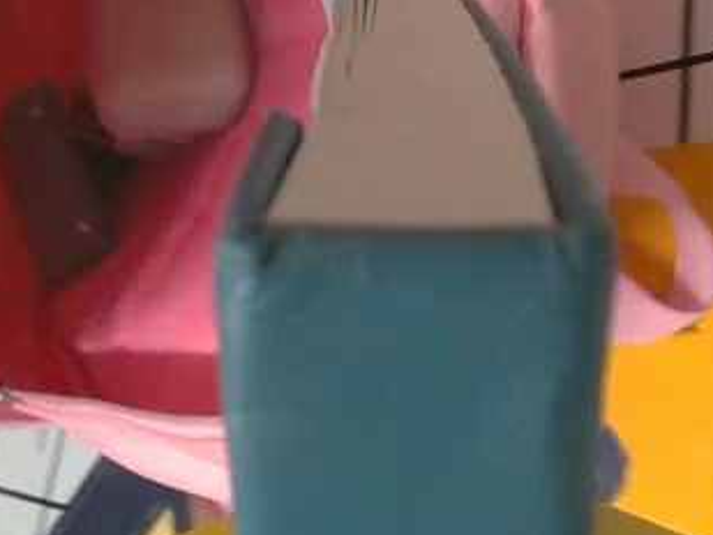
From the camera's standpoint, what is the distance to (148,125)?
0.34 metres

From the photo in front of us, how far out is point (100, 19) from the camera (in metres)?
0.34

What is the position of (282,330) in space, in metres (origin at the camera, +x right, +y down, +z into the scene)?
(-0.003, 0.003, 0.044)

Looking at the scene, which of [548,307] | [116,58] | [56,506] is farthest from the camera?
[56,506]

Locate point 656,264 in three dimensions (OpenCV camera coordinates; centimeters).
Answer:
(9.5, -0.1, 28.5)

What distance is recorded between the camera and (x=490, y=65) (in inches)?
2.76

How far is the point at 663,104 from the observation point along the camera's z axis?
32.3 centimetres

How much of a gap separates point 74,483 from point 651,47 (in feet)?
1.32

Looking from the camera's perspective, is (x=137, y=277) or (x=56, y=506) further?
(x=56, y=506)

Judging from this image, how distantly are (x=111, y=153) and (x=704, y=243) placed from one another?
21.9 centimetres

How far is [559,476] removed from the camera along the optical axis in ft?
0.15

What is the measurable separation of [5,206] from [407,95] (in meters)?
0.31

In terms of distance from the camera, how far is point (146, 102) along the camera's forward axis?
1.091 ft

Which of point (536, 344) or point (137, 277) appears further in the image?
point (137, 277)

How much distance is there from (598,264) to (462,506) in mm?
14

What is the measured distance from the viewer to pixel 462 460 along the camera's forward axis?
0.05 m

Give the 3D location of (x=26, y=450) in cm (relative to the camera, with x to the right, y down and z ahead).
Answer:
(-20.9, 11.5, 59.9)

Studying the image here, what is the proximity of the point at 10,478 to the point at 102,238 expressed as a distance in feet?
1.07

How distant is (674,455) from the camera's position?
0.912ft

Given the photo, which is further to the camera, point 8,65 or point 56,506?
point 56,506

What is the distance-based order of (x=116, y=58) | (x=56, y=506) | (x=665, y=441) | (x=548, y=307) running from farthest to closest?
(x=56, y=506), (x=116, y=58), (x=665, y=441), (x=548, y=307)

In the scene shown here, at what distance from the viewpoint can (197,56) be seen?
33.2 cm

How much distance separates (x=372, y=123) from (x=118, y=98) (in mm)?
292
